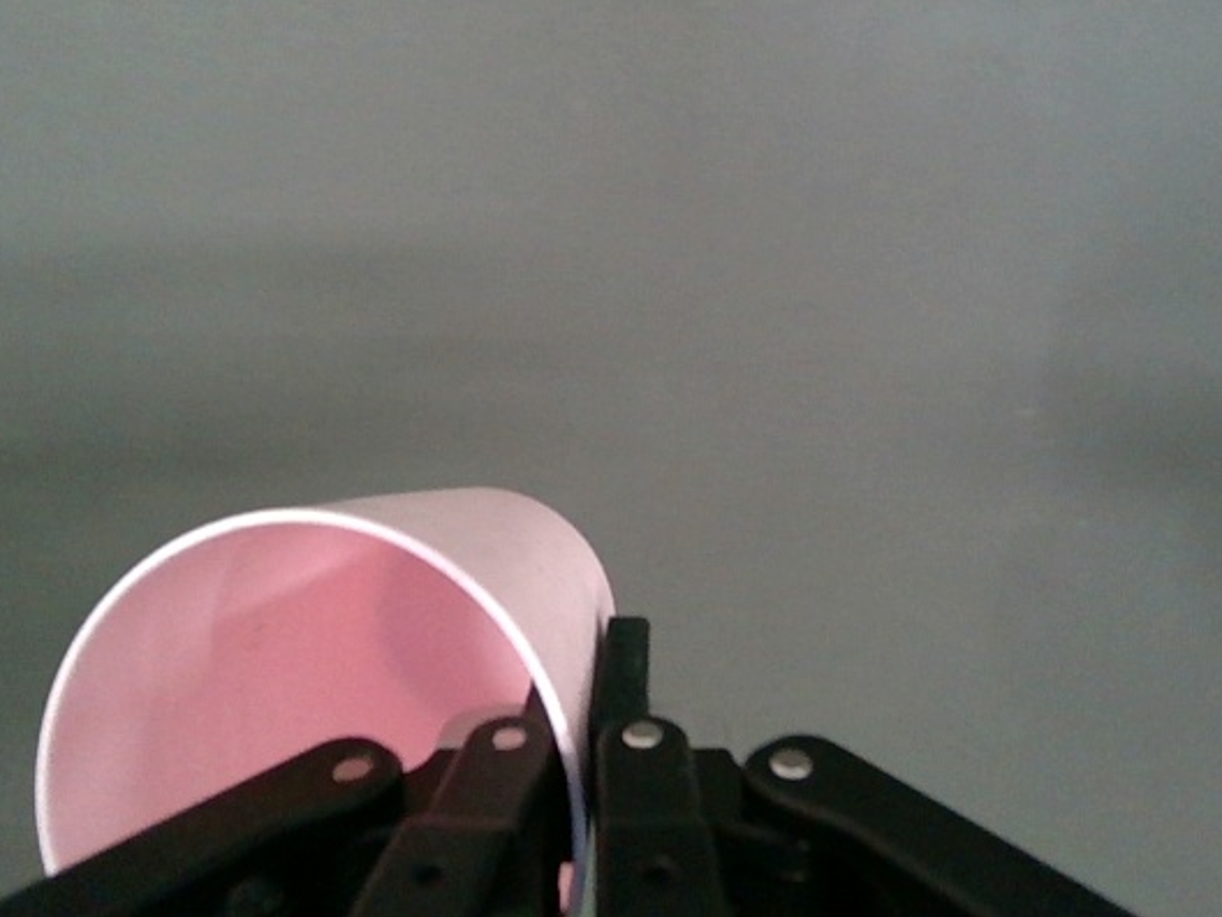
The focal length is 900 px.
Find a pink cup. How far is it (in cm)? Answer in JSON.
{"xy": [311, 654], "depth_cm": 18.1}
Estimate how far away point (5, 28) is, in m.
0.466
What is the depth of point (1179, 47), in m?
0.463
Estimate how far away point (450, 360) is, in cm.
52.4
